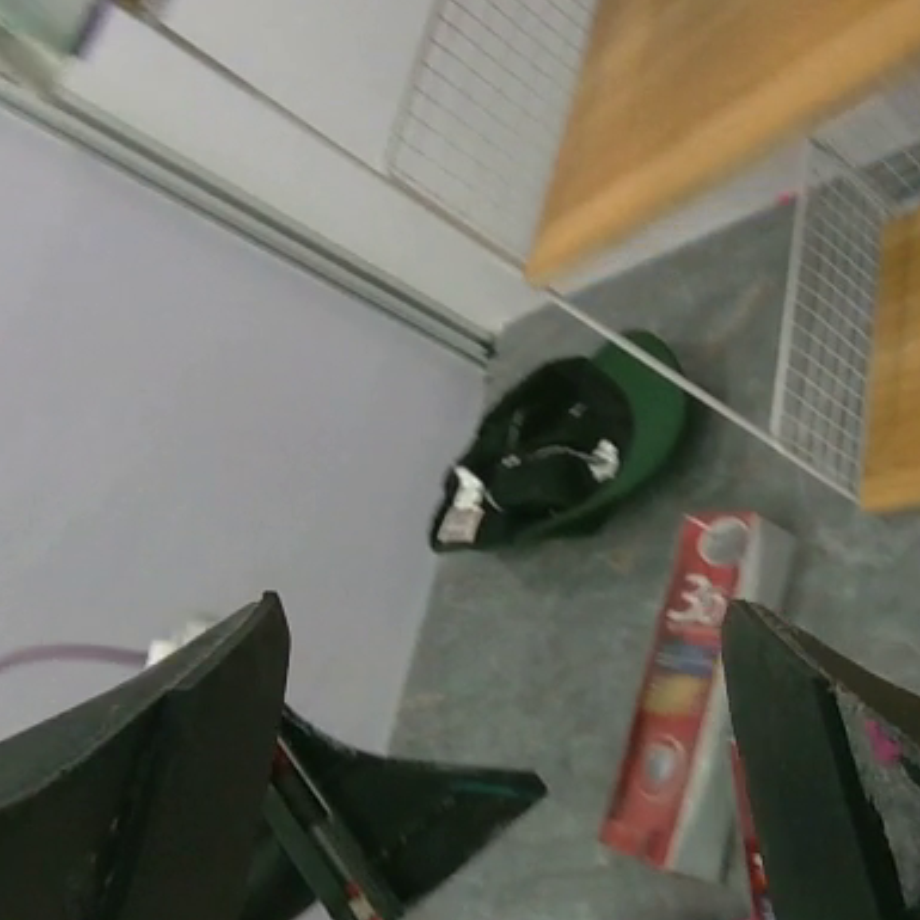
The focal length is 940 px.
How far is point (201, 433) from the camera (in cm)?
82.9
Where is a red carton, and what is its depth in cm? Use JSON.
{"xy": [672, 804], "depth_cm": 48.3}
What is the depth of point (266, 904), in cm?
39.1
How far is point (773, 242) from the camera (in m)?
0.653
